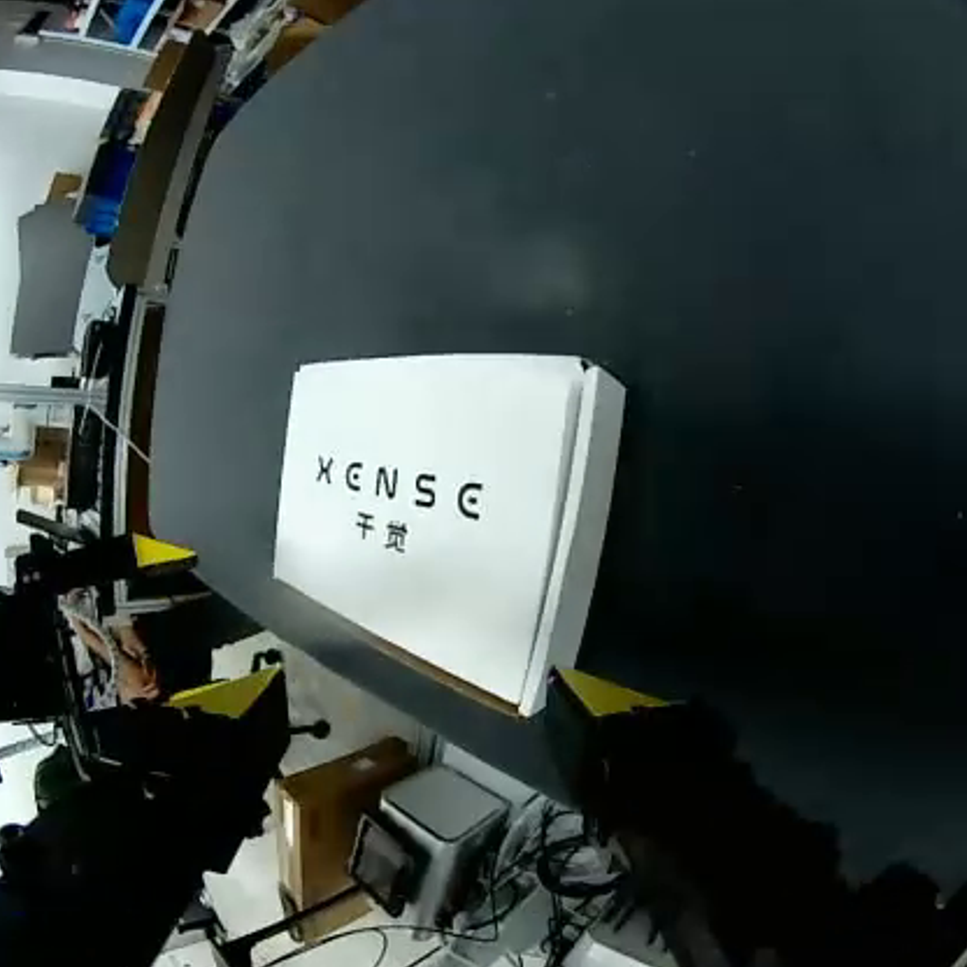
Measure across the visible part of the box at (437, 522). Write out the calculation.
Real span ~ 13.5 cm
Edges: (416, 662), (463, 354)
Span in pixels = sqrt((463 - 416)**2 + (662 - 354)**2) = 312 px
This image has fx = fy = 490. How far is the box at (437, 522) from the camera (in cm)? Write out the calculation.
Depth = focal length * real span / span in pixels = 490 * 13.5 / 312 = 21.2 cm
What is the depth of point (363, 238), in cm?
31.6
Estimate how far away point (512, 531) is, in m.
0.180
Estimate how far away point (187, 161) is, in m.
1.459
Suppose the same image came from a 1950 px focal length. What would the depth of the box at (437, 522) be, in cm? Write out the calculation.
Depth = focal length * real span / span in pixels = 1950 * 13.5 / 312 = 84.4 cm
